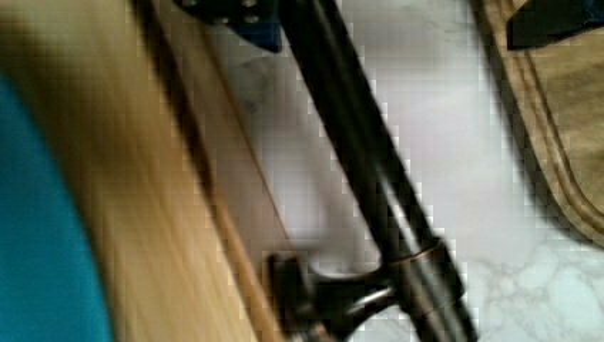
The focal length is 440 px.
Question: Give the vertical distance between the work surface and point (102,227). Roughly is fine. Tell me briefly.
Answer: Its height is 132 millimeters.

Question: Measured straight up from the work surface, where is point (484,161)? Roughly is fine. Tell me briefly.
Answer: Its height is 0 millimeters.

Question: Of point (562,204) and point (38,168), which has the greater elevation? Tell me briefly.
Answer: It's point (38,168).

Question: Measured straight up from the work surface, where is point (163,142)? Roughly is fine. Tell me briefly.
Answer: It's 131 millimeters up.

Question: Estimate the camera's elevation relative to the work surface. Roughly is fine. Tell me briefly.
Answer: The camera is at 239 millimeters.

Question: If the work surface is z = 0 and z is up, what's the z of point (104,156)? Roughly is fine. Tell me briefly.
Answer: It's 132 millimeters up.

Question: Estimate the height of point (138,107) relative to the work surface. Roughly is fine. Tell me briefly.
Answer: It's 131 millimeters up.

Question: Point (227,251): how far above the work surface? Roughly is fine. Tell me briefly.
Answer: It's 129 millimeters up.

